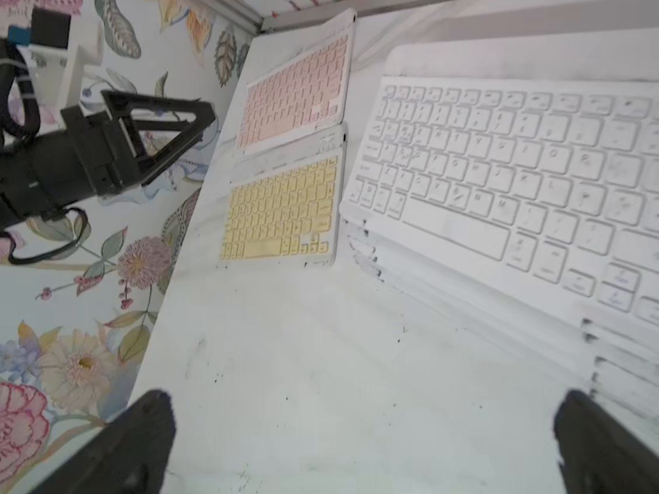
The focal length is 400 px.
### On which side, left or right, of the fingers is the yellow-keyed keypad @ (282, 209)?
left

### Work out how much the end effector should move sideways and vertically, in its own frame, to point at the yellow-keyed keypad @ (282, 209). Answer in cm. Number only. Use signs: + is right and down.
[-10.1, 14.6]

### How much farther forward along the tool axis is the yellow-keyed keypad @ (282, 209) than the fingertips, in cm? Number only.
36.1

